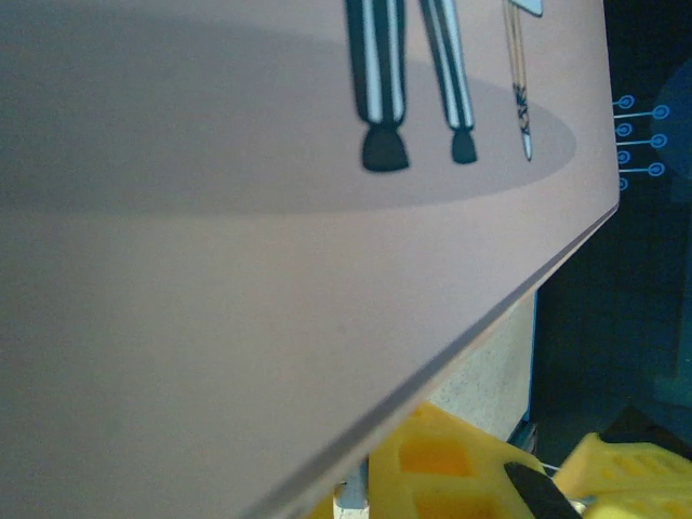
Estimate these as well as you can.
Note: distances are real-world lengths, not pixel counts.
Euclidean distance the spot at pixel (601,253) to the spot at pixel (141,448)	26.6 inches.
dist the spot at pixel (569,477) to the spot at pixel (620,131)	23.2 inches.
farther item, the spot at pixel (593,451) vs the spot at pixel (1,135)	The spot at pixel (593,451).
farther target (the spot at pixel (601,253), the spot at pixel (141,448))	The spot at pixel (601,253).
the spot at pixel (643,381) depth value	22.5 inches.
